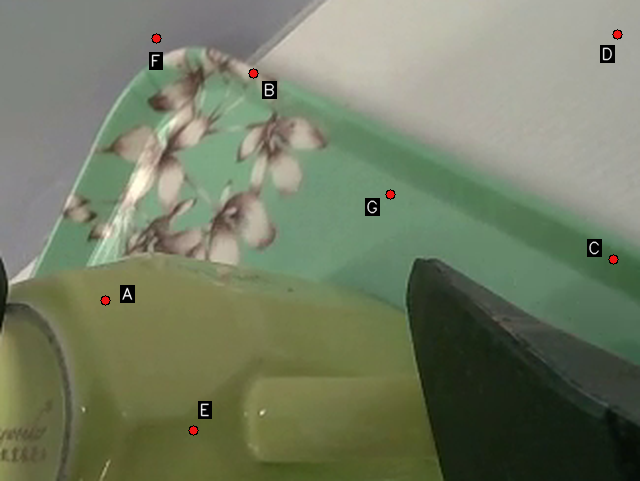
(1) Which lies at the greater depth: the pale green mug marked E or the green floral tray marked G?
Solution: The green floral tray
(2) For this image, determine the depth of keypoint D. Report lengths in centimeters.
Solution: Approx. 20.8cm
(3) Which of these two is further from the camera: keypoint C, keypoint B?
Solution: Keypoint B
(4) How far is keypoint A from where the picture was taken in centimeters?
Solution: Approx. 13.4cm
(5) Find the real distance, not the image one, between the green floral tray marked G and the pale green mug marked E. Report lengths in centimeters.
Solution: Approx. 12.4cm
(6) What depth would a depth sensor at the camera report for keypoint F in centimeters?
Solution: Approx. 28.6cm
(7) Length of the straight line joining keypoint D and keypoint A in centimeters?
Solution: Approx. 15.1cm
